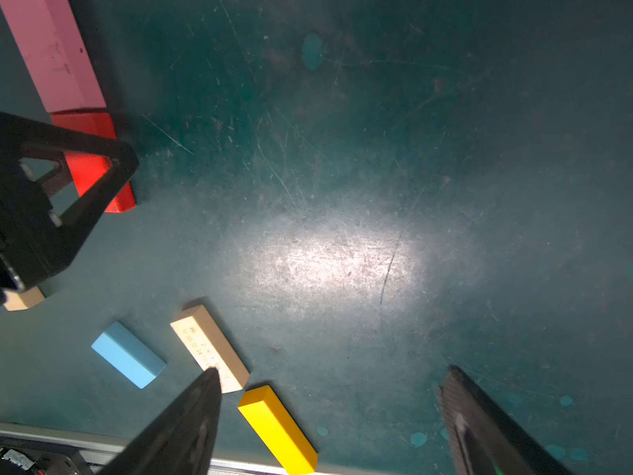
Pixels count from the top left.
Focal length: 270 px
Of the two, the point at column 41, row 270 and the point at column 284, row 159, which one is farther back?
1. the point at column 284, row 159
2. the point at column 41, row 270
1

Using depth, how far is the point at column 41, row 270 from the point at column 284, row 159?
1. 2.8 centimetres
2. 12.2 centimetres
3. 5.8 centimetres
2

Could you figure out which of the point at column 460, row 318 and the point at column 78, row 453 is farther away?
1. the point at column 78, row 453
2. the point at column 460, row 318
1

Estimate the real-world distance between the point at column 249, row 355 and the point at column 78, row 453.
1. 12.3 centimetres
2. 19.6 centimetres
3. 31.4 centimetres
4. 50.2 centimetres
3

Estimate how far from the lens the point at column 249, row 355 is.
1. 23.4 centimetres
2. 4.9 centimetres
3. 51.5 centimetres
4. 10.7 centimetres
1

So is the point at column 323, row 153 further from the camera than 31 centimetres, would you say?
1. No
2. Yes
1

